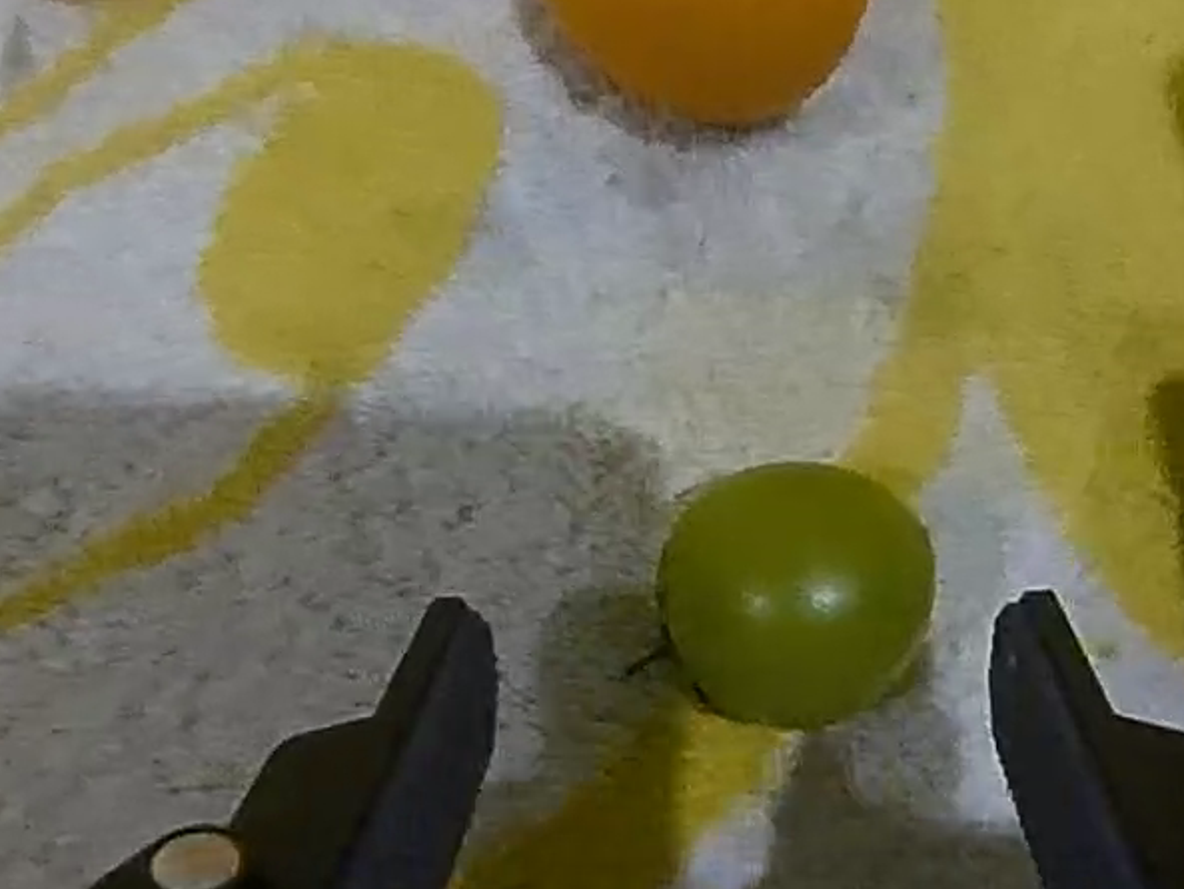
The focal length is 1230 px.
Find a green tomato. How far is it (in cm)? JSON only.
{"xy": [793, 582], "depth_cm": 12.3}
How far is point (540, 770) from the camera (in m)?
0.14
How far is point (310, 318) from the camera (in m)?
0.14
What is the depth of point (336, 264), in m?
0.15
